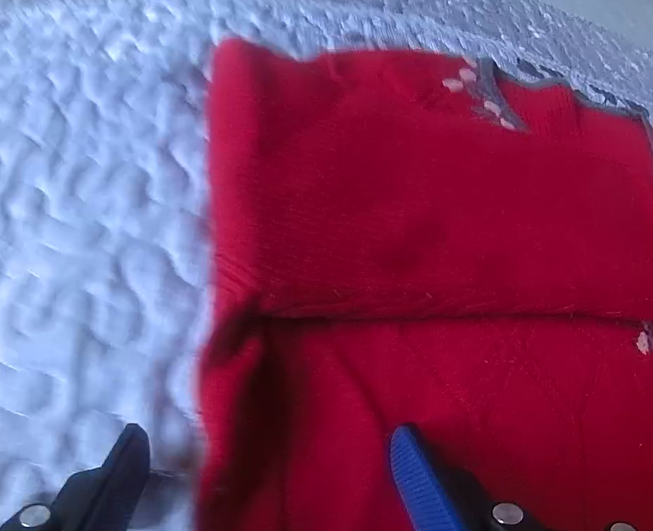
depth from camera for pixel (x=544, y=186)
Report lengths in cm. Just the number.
19.3
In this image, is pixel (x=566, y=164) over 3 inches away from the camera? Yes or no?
Yes.
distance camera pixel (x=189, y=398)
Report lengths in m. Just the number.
0.125
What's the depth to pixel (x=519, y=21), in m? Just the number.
0.338
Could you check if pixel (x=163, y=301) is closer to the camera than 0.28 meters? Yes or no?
Yes.
